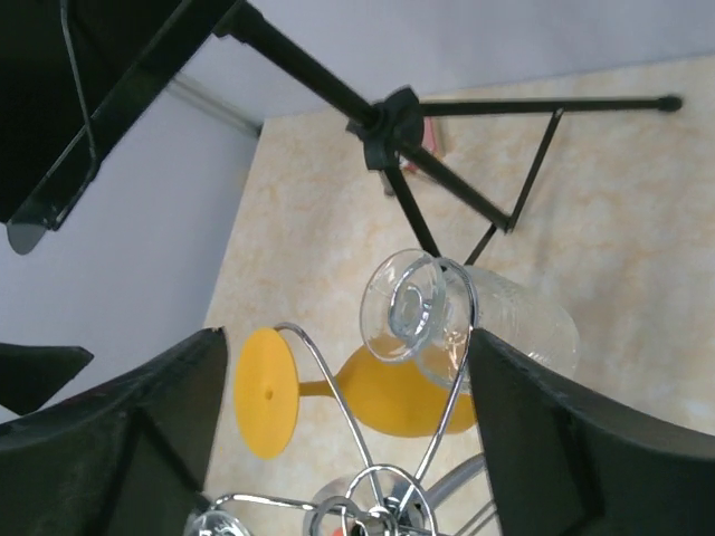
### Give me the range from the camera to pixel [690, 60].
1: 493 mm 2: 855 mm
1

### Work out how far pixel [285, 463] is from pixel [275, 200].
1: 86 mm 2: 150 mm 3: 457 mm 4: 262 mm
3

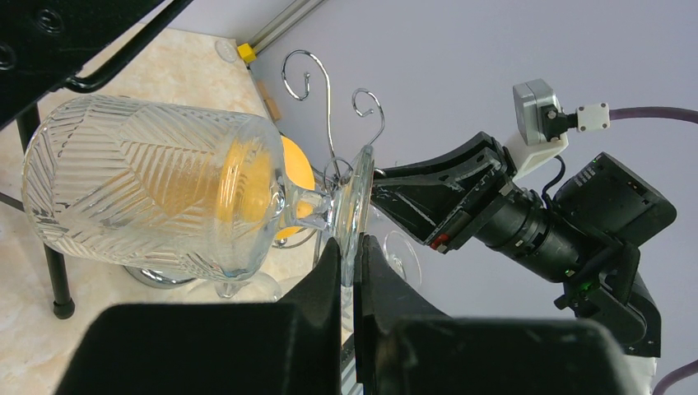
### Give me the range from the camera to pixel [54, 339].
1: 746 mm 2: 389 mm 3: 106 mm 4: 203 mm
2

### Work out how far pixel [477, 148] is from pixel [217, 42].
1: 379 mm 2: 653 mm
2

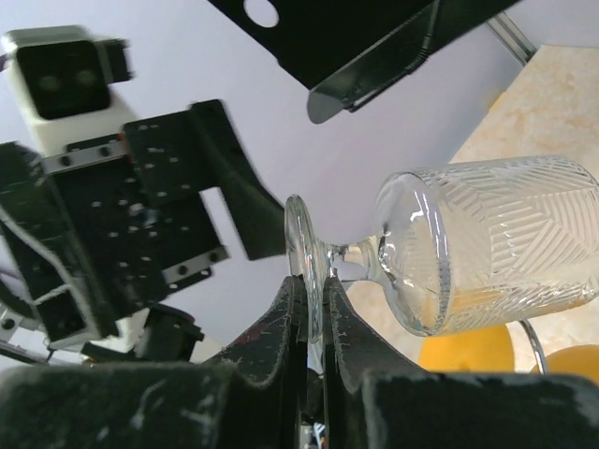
### Give me the range from the camera to pixel [58, 65].
1: 220 mm 2: 358 mm
1

### Work out how far pixel [418, 272] is from pixel [173, 210].
1: 43 mm 2: 320 mm 3: 164 mm 4: 84 mm
3

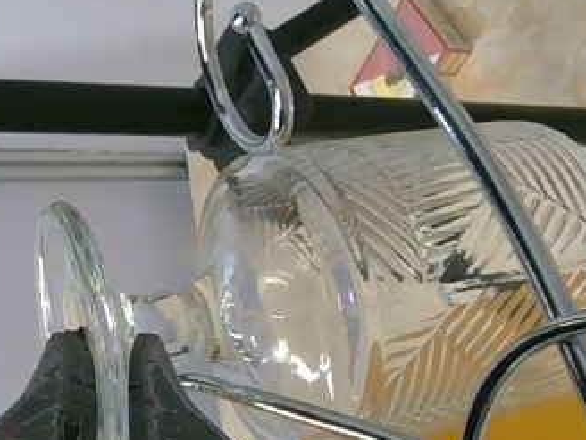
### Give me the range from the camera to pixel [406, 362].
1: 271 mm 2: 77 mm 3: 507 mm 4: 145 mm
4

### Work out how far pixel [99, 338] is from pixel [175, 181].
1: 510 mm 2: 885 mm
2

